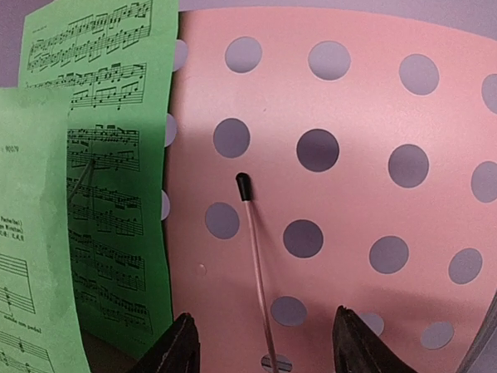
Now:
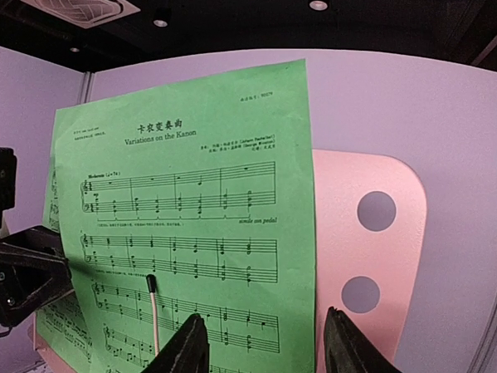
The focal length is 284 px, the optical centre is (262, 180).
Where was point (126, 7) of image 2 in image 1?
out of view
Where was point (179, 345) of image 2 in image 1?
on the gripper
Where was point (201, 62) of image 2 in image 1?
out of view
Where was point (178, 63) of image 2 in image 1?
out of view
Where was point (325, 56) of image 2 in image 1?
out of view
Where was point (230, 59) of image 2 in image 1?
out of view
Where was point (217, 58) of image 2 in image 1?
out of view
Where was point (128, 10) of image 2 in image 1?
out of view
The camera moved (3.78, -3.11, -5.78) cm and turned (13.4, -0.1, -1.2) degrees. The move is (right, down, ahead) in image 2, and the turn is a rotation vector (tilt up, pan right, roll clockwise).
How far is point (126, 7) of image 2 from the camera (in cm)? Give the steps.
In image 1: out of view, so can't triangulate
Estimated depth ≈ 212.0 cm
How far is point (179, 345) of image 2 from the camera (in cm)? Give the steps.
In image 1: it moves with the camera, so can't triangulate
Estimated depth ≈ 7.1 cm
